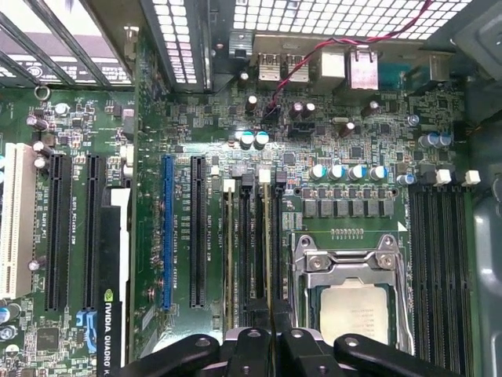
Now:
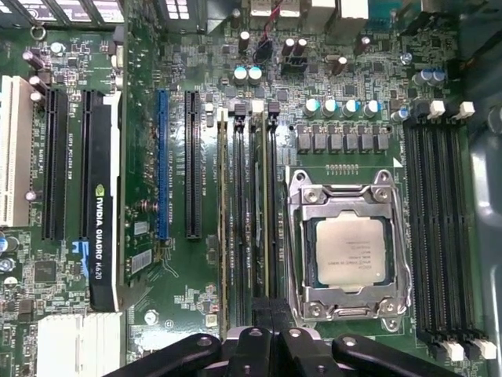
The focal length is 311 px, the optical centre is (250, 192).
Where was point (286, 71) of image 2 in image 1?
[293, 134]
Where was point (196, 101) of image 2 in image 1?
[202, 167]
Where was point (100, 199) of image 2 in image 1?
[109, 305]
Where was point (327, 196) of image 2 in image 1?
[332, 263]
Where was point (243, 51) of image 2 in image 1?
[250, 112]
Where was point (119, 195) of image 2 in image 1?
[128, 300]
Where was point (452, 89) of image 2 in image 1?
[458, 150]
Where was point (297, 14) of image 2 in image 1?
[306, 79]
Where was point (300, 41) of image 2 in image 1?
[308, 105]
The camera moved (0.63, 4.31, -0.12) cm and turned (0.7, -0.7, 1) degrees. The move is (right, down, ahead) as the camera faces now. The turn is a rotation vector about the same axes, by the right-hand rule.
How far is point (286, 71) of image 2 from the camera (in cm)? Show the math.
Match in image 1: (293, 134)
Lens distortion: small
With the camera's turn undone = (293, 134) rotated by (-0.7, 0.7, -1) degrees = (296, 137)
Disparity in y = 137 − 71 = 66 px
Pixels from centre = 137 − 192 = -55 px
Depth = (focal length × move down − pixels from centre × move ahead) ÷ disparity = (311 × 4.31 − (-55) × (-0.12)) ÷ 66 = (1340.41 − 6.6) ÷ 66 = 1333.81 ÷ 66 = 20.2 cm
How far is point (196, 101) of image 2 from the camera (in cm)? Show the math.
Match in image 1: (202, 167)
Lens distortion: small
With the camera's turn undone = (202, 167) rotated by (-0.7, 0.7, -1) degrees = (206, 172)
Disparity in y = 172 − 101 = 71 px
Pixels from centre = 172 − 192 = -20 px
Depth = (focal length × move down − pixels from centre × move ahead) ÷ disparity = (311 × 4.31 − (-20) × (-0.12)) ÷ 71 = (1340.41 − 2.4) ÷ 71 = 1338.01 ÷ 71 = 18.8 cm
